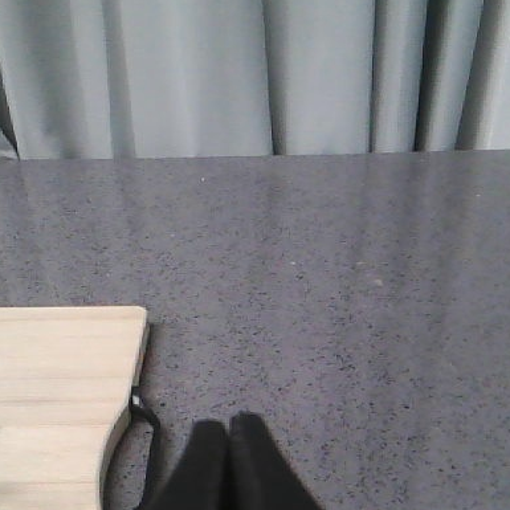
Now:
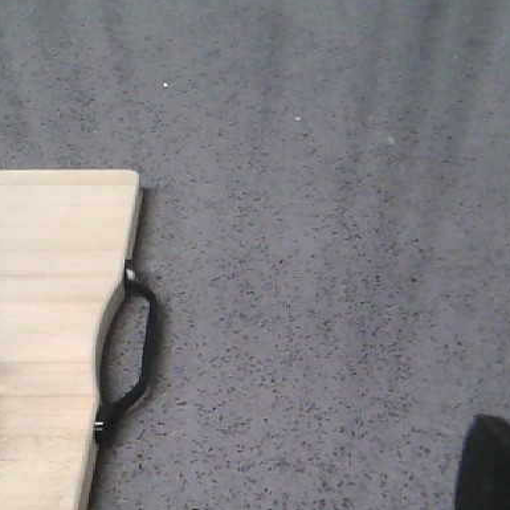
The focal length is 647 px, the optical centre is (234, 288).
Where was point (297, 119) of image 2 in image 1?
[292, 264]
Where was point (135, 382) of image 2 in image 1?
[137, 504]
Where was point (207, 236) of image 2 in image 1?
[209, 366]
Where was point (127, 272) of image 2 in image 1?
[133, 398]
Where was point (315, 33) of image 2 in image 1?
[308, 193]
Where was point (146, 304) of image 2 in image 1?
[150, 429]
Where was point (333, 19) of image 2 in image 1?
[323, 181]
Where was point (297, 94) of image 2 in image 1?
[292, 243]
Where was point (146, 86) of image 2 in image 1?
[155, 236]
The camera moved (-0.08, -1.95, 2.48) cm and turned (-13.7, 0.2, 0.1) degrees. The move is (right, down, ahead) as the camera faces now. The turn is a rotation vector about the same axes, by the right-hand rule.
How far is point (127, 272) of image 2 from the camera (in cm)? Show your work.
In image 1: (133, 398)
Lens distortion: small
Without the rotation = (133, 398) rotated by (13.7, -0.2, -0.1) degrees = (132, 242)
Parallax in y = 242 - 272 = -30 px
Pixels from centre = 242 - 288 = -46 px
Depth = (focal length × move down - pixels from centre × move ahead) / parallax = (647 × (-1.95) - (-46) × 2.48) / (-30) = (-1261.65 - (-114.08)) / (-30) = -1147.57 / (-30) = 38.3 cm
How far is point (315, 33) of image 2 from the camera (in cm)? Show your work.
In image 1: (308, 193)
Lens distortion: small
Without the rotation = (308, 193) rotated by (13.7, -0.2, -0.1) degrees = (310, 26)
Parallax in y = 26 - 33 = -7 px, too small to triangulate
Depth by eye ≈ 60.4 cm
